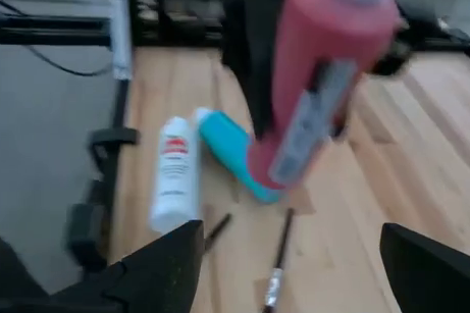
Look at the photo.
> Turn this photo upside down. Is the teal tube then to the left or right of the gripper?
Right
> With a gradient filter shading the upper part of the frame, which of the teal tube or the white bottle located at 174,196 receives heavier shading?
The teal tube
